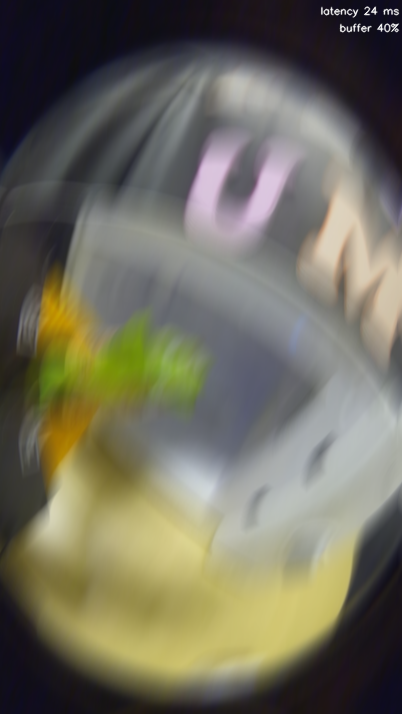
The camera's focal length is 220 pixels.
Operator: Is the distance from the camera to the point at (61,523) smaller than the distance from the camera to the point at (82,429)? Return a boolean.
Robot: false
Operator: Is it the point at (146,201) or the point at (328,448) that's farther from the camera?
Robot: the point at (146,201)
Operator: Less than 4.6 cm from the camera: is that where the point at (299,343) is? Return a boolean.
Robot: false
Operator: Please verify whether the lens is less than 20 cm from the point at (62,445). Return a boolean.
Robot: true
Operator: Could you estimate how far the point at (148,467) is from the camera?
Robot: ~20.8 cm
